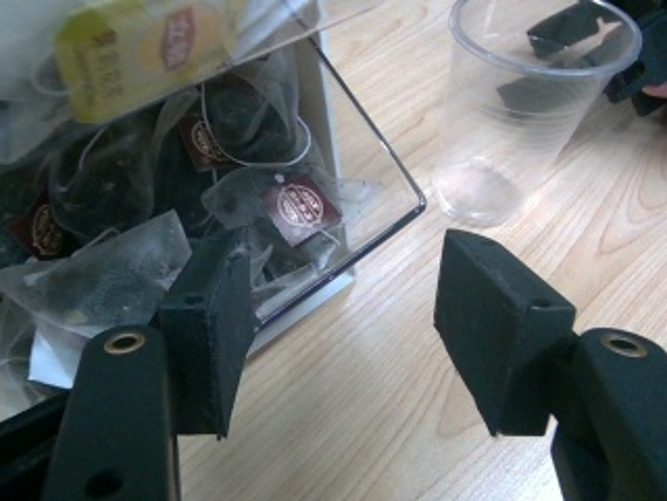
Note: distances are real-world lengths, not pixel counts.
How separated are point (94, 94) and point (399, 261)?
17.3cm

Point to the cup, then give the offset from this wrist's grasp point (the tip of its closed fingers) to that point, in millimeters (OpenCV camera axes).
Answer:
(507, 115), offset (65, -59, 69)

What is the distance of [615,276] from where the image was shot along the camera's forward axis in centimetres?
22.3

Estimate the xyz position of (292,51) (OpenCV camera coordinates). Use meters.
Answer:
(-0.013, -0.063, 0.141)

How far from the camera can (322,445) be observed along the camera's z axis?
17.1 cm

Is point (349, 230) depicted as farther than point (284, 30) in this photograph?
Yes

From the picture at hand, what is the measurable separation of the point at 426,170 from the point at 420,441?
14.9cm

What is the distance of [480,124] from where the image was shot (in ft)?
0.631

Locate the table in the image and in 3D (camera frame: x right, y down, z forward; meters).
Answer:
(593, 259), at (0.126, 0.005, 0.229)

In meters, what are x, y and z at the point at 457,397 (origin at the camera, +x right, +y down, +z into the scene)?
(0.049, 0.059, 0.185)

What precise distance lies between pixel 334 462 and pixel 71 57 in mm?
156

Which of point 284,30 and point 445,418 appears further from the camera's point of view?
point 445,418

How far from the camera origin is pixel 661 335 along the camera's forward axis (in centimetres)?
20.6

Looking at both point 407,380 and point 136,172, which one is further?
point 407,380

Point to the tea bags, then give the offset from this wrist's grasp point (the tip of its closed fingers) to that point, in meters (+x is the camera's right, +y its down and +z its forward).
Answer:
(103, 272), offset (-0.054, -0.002, -0.016)

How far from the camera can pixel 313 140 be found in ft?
0.508

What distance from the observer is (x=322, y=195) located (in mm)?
150

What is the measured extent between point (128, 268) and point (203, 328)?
3.4cm

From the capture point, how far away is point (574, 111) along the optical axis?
0.180 metres

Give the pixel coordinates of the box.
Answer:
(363,134)

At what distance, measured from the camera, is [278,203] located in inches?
5.58
